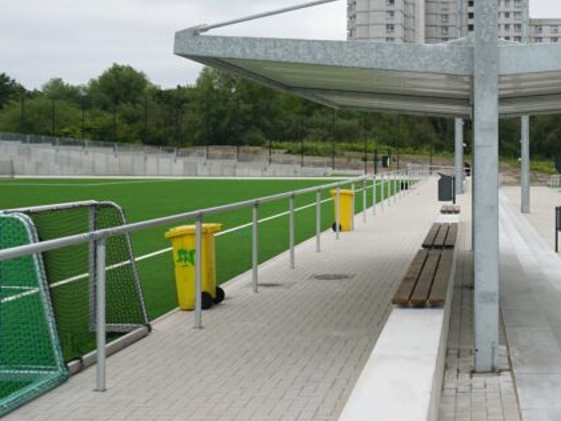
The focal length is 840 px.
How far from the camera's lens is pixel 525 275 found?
11.9m

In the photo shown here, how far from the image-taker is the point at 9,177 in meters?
60.8

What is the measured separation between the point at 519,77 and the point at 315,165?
183ft

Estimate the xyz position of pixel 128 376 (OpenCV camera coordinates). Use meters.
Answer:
(-1.09, 1.22, 6.74)

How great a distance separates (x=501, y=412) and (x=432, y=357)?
605 mm

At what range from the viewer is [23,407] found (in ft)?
19.7

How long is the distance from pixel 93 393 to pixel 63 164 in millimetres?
60616

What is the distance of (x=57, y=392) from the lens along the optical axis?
6333 millimetres

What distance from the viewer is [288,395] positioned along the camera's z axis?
19.7 feet

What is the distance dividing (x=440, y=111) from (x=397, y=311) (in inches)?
220

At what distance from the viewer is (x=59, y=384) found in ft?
21.4

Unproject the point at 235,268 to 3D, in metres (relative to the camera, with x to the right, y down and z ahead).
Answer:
(-0.68, 0.92, 14.07)

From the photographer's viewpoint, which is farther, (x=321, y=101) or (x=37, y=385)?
(x=321, y=101)

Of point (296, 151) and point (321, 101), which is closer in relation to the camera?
point (321, 101)

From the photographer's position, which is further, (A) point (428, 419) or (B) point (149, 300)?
(B) point (149, 300)

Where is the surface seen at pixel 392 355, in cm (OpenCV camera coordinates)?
(78, 99, 583)

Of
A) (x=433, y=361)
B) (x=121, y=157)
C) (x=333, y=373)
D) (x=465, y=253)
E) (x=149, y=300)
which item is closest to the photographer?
(x=433, y=361)

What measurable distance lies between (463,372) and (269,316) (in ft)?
9.30

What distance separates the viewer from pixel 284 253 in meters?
14.7

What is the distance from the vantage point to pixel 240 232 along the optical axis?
20.3 metres

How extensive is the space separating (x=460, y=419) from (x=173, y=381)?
217 centimetres

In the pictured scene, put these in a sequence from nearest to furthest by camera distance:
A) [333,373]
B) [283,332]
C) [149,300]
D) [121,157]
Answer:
[333,373]
[283,332]
[149,300]
[121,157]

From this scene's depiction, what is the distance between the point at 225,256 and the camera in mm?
15796
